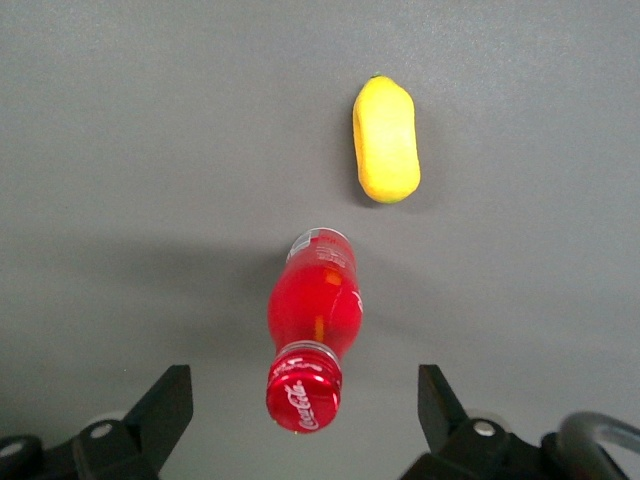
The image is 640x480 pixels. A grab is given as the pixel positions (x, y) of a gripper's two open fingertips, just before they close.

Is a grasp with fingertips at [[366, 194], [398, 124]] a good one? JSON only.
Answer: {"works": false, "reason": "finger_hits_object"}

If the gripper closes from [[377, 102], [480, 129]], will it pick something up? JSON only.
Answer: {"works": false, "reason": "finger_hits_object"}

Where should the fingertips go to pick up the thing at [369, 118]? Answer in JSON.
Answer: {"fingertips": [[339, 146], [422, 136]]}

